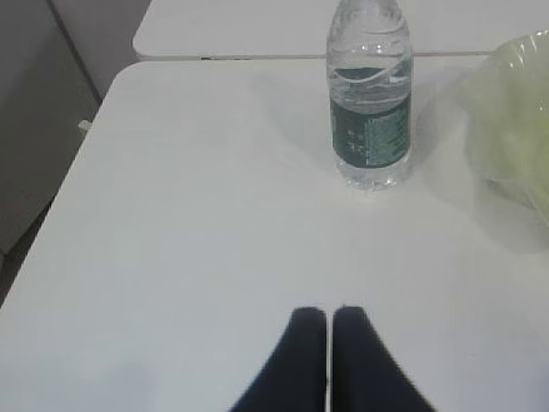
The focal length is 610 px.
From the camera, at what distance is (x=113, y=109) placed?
572 mm

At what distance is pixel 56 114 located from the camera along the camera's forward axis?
4.576 feet

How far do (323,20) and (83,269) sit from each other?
343mm

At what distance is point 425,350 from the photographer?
0.374 m

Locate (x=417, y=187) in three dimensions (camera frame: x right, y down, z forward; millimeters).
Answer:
(108, -14, 459)

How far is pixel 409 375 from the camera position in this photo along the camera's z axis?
366mm

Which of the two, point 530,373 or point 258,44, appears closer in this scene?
point 530,373

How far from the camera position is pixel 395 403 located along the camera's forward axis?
83 millimetres

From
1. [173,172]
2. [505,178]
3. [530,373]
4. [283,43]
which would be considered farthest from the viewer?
[283,43]

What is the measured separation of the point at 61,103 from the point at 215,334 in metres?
1.134

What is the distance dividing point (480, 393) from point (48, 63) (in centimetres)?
122.5

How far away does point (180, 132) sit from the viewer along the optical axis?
53.8 cm

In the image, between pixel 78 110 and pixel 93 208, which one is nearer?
pixel 93 208

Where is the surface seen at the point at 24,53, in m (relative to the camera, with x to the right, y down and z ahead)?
(-0.500, -0.307, 1.275)

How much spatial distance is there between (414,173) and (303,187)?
0.087 m

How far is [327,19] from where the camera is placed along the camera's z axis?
2.047 ft

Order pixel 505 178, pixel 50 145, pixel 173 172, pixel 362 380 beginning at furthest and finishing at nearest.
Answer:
pixel 50 145, pixel 173 172, pixel 505 178, pixel 362 380

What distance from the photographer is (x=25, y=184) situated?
53.22 inches

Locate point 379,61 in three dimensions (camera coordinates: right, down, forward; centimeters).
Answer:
(6.5, -9.0, 37.8)

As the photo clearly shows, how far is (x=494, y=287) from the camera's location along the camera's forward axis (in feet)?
1.296

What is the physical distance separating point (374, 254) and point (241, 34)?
1.005 feet

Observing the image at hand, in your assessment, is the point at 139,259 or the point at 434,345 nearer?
the point at 434,345

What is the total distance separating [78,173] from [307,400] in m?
0.472
